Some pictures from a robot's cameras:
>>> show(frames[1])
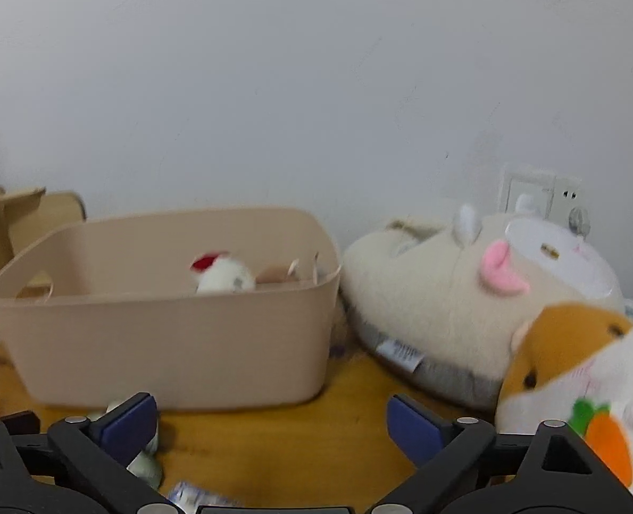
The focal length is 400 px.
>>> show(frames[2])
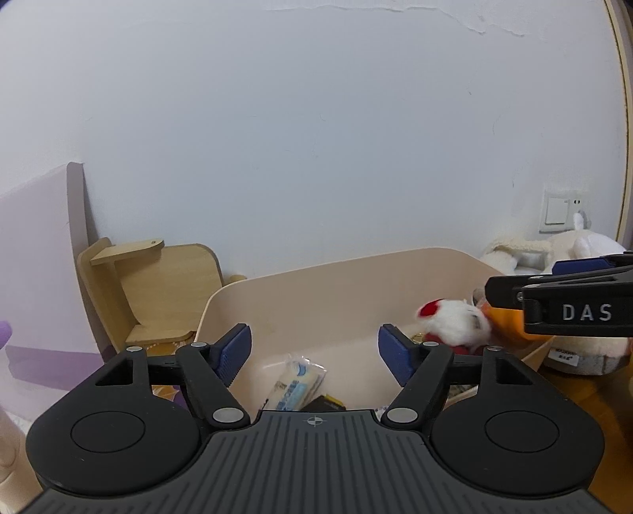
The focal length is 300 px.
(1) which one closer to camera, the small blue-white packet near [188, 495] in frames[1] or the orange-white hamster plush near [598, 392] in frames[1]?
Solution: the orange-white hamster plush
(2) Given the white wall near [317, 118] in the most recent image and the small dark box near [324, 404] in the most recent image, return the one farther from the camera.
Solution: the white wall
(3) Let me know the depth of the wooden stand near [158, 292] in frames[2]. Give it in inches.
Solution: ~15.3 inches
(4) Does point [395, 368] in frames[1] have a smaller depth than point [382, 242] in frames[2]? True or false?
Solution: true
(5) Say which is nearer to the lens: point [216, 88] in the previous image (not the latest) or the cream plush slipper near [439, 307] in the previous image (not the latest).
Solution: the cream plush slipper near [439, 307] in the previous image (not the latest)
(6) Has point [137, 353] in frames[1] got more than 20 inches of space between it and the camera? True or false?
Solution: false
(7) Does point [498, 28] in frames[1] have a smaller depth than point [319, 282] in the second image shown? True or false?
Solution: false
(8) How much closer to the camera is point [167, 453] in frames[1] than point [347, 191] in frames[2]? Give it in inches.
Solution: 5.8 inches
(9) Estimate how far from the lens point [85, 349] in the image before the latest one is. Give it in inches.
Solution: ~9.8 inches
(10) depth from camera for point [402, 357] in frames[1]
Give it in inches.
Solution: ~12.0 inches
